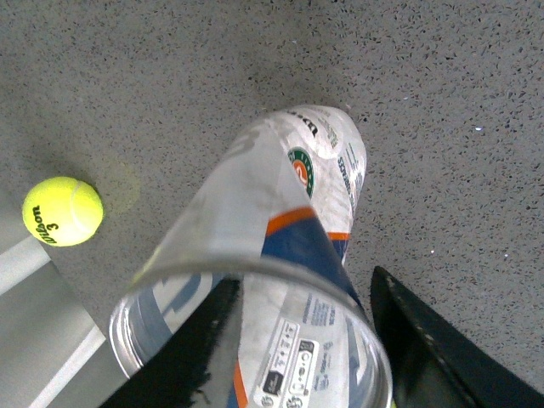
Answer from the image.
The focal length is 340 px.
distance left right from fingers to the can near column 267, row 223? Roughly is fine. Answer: 1 centimeter left
